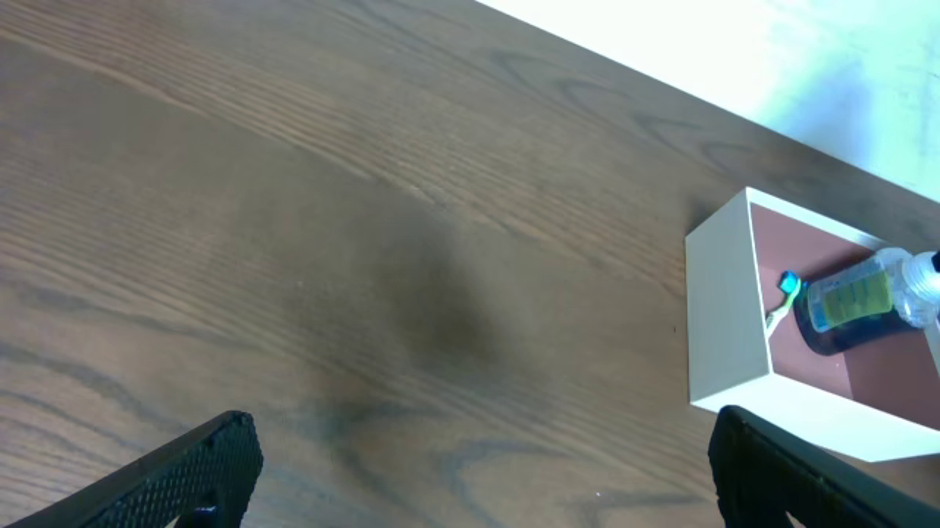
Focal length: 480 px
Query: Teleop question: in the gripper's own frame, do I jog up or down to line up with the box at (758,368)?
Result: Down.
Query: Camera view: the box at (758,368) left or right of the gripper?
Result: Right.
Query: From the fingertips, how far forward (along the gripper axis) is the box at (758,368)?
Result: Roughly 216 millimeters.
